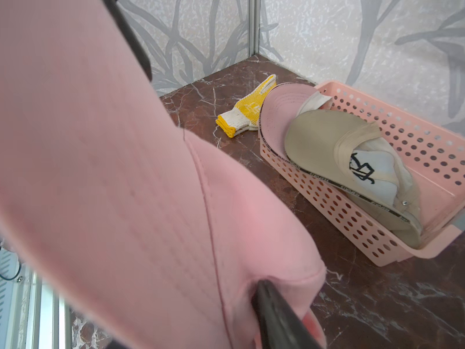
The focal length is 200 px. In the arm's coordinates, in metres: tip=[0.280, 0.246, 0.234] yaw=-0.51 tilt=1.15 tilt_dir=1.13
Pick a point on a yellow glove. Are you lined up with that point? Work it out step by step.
Yellow glove: at (238, 120)
Spot straight below the gripper: (236, 325)
Gap right in the image ≈ 0.033 m
Gap up in the image ≈ 0.390 m
Image right, in the arm's axes = (cos(yaw), sin(yaw)) = (cos(-0.51), sin(-0.51)) = (0.873, -0.488)
Image up, in the arm's axes = (-sin(yaw), cos(yaw)) = (0.488, 0.873)
Move = gap right * image right + gap up * image up = 0.033 * (0.873, -0.488) + 0.390 * (0.488, 0.873) = (0.219, 0.324) m
Goal = tip + move = (0.280, 0.246) + (0.219, 0.324) = (0.499, 0.570) m
Length of the move = sqrt(0.219^2 + 0.324^2) = 0.391 m
Lined up (within 0.02 m)? 0.391 >= 0.02, so no
